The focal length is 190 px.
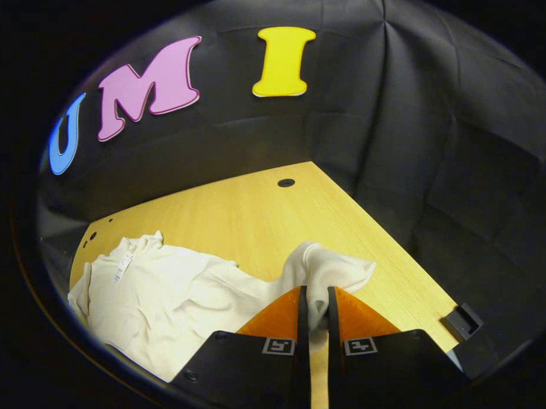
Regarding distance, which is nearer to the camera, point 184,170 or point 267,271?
point 267,271

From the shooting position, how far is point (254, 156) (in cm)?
63.1

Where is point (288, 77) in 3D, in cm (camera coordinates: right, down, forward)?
(2.1, -43.3, 44.2)

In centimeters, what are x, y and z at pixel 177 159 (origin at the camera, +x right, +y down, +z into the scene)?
(-32.9, -16.9, 55.6)

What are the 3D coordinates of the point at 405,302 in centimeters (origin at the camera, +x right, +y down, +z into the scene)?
(18.6, 16.9, 19.0)

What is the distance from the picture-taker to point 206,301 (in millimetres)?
241

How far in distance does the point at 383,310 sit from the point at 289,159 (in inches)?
23.87

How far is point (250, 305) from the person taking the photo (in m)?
0.23

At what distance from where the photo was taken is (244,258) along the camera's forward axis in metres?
0.34

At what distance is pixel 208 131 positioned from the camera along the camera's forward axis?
1.707 ft

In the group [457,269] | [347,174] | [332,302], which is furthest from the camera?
[347,174]

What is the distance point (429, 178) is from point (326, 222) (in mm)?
418

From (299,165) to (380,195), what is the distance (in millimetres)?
339

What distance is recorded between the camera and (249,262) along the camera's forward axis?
13.03 inches

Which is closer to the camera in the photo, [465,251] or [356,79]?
[465,251]

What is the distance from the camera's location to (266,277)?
29.4 centimetres

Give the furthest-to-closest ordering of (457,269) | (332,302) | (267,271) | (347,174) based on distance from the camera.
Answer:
(347,174) → (457,269) → (267,271) → (332,302)

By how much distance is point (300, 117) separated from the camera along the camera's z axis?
0.56m

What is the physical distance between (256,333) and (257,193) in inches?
19.29

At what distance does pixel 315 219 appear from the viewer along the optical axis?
406 mm

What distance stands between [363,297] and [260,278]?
16.9cm

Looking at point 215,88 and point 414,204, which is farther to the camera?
point 414,204

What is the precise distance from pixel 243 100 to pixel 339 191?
41.9 cm
